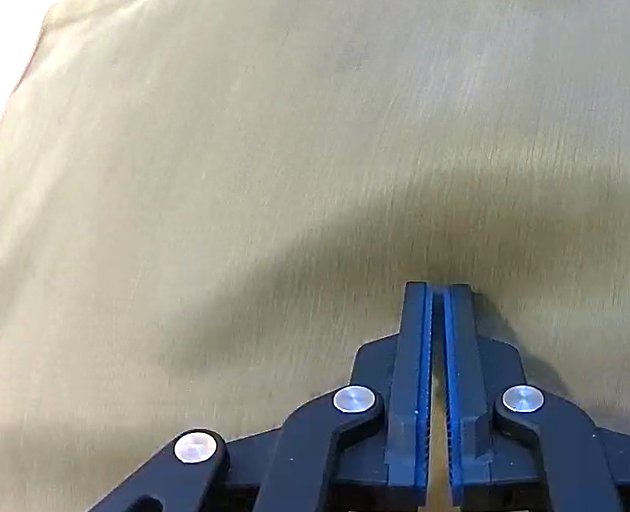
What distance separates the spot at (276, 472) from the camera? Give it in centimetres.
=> Around 7.0 cm.
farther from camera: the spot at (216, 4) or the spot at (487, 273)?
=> The spot at (216, 4).
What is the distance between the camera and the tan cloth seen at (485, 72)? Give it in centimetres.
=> Around 12.8 cm.
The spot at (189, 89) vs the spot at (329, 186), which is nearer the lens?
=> The spot at (329, 186).
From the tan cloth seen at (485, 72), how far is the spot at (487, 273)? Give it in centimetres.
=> Around 5.3 cm.
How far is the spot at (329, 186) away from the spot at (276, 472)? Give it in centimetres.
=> Around 8.7 cm.
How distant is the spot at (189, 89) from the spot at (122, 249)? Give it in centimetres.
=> Around 6.2 cm.
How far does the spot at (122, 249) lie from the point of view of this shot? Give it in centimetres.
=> Around 18.1 cm.
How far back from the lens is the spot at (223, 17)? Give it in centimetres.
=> Around 19.0 cm.
